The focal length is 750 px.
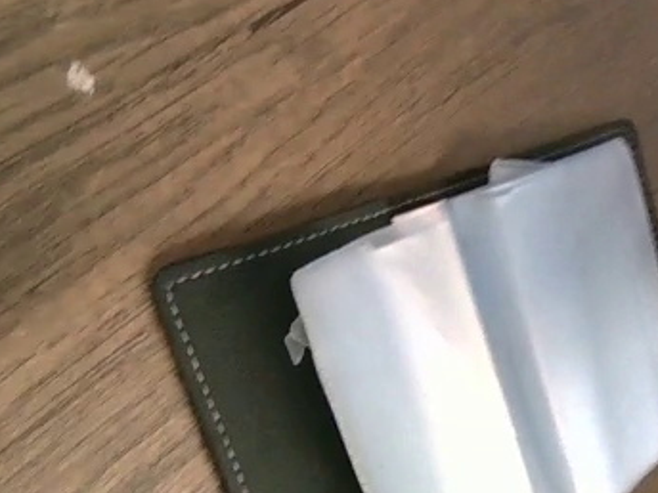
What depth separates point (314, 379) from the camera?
171 millimetres

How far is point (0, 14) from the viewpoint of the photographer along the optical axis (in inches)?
6.04

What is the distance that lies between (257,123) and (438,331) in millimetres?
63

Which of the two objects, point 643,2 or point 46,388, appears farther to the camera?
point 643,2

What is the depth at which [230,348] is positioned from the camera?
0.535 feet

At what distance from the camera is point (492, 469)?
18.4cm

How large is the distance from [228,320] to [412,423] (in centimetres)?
4.6

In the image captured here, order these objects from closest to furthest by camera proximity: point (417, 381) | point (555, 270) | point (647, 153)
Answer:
point (417, 381) → point (555, 270) → point (647, 153)

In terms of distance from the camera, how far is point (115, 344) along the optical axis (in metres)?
0.16

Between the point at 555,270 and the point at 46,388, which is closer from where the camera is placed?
the point at 46,388

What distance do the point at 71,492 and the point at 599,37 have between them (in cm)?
19.5

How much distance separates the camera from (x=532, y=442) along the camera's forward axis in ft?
0.63

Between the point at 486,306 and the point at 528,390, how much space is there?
0.083 feet

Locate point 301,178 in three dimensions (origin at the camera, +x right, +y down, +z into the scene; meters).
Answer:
(-0.006, -0.015, 0.179)

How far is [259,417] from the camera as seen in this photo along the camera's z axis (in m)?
0.16

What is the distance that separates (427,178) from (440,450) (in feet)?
0.23

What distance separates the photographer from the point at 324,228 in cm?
17.6

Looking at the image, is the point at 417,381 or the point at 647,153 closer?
the point at 417,381

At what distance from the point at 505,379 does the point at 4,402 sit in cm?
11.4

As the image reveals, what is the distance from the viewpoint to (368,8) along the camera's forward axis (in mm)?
192

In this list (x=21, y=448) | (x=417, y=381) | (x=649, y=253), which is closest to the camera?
(x=21, y=448)

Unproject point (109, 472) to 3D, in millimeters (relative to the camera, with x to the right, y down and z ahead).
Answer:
(-43, 45, 154)

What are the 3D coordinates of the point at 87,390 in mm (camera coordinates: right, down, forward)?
(-47, 29, 153)
